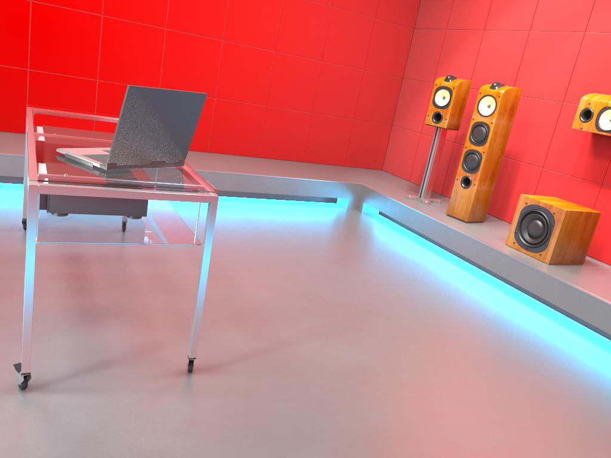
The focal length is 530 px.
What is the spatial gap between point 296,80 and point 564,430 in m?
3.92

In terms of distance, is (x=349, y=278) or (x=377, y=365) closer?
(x=377, y=365)

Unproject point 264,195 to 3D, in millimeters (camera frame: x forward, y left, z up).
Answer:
(4657, 360, 291)

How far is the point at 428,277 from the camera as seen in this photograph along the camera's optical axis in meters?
3.43

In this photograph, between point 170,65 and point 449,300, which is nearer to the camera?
point 449,300

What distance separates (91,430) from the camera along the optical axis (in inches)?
61.0

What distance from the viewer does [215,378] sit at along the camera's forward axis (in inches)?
75.4

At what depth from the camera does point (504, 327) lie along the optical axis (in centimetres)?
287

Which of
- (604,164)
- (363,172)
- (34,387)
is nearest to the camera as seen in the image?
(34,387)

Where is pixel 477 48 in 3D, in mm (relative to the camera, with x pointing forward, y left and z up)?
(4701, -1524, 1603)

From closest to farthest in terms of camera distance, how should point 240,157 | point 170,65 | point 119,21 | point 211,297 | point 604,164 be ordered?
point 211,297 → point 604,164 → point 119,21 → point 170,65 → point 240,157

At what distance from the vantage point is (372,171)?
18.6 ft

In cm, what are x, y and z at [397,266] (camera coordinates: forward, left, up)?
(353, -61, -25)

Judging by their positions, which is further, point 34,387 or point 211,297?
point 211,297

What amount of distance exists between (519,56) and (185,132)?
342cm

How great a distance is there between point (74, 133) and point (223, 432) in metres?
1.38

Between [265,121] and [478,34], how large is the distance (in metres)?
2.08

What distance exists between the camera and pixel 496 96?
3.81 metres

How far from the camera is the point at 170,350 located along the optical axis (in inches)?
80.5

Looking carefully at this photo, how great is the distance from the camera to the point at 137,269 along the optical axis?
2714 mm

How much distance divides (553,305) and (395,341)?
55.1 inches

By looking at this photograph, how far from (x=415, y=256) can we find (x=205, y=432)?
2.49m

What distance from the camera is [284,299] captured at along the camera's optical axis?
2.69 meters
